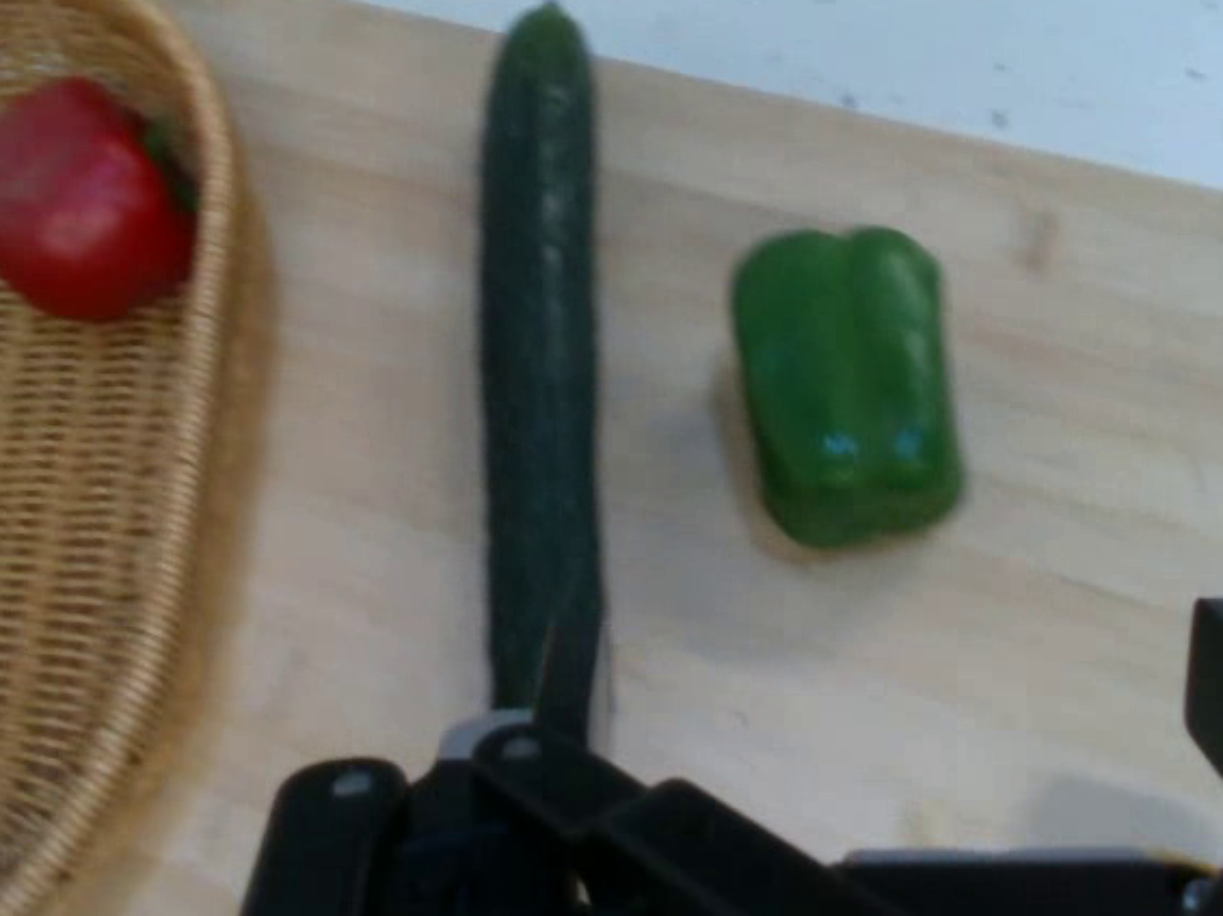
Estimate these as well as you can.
Prompt: If the arm carries something sideways from the pepper at column 848, row 383 to the cucumber, which direction does it move across the picture, right or left?
1: left 2: right
Response: 1

Prompt: Suppose the robot is aiming for the pepper at column 848, row 383 but is positioned above the cucumber by mistake. To fix this, should it move right or left?
1: right 2: left
Response: 1

